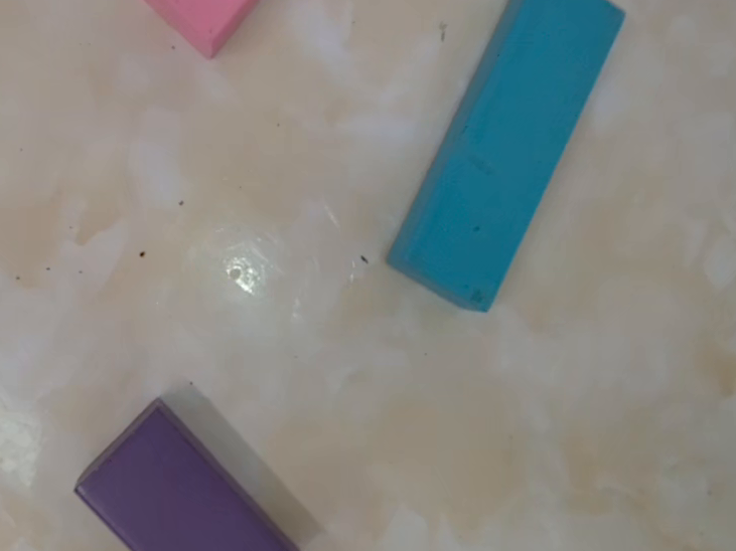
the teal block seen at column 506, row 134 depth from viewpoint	199 millimeters
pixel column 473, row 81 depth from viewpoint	207 millimeters
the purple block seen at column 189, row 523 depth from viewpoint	172 millimeters
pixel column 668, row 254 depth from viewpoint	233 millimeters
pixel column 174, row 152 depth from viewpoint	187 millimeters
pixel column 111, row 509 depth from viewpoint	167 millimeters
